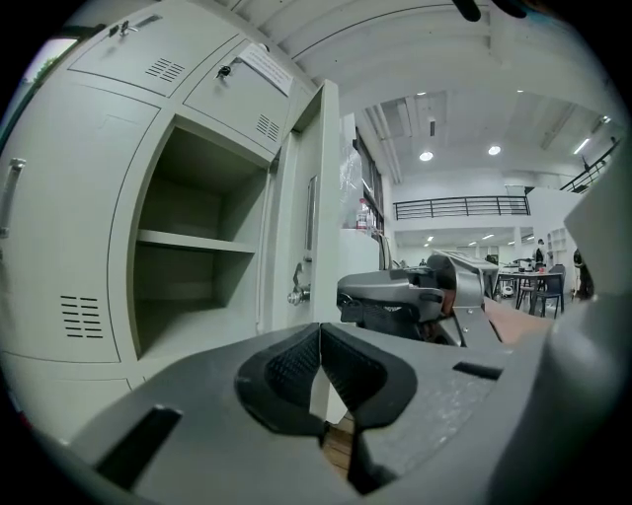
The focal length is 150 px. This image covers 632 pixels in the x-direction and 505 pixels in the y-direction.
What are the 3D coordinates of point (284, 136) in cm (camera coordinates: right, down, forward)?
(-9.4, -34.1, 36.5)

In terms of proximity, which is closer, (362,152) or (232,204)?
(232,204)

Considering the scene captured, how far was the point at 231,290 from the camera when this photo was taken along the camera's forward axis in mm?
441

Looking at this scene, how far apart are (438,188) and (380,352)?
7005 millimetres

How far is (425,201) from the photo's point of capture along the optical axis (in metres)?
4.998

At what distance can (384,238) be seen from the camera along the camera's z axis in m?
2.401

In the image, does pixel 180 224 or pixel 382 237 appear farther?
pixel 382 237

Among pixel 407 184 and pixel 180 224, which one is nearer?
pixel 180 224

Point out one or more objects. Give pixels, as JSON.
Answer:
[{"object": "door", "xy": [318, 188]}]

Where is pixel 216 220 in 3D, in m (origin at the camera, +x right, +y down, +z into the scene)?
(-0.434, -0.142, 0.568)

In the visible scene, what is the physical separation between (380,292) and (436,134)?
235.18 inches

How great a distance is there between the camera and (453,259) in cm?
11.5

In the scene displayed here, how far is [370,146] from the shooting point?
3955mm

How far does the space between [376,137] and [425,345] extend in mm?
5410

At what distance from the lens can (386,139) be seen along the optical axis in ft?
12.393

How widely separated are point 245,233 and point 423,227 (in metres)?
6.453

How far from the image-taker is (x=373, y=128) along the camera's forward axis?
342.0 centimetres

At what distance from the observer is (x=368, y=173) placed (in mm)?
4082
